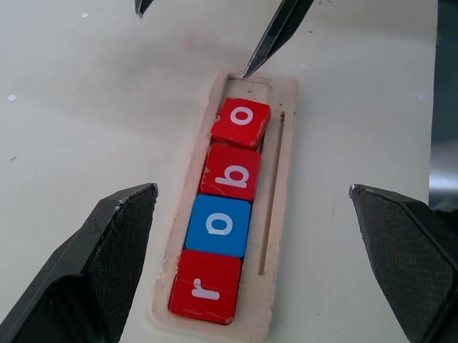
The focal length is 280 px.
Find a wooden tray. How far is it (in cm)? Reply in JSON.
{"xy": [274, 91], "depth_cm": 20.0}
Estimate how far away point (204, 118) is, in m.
0.188
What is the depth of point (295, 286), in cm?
14.8
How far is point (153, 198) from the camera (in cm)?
9.8
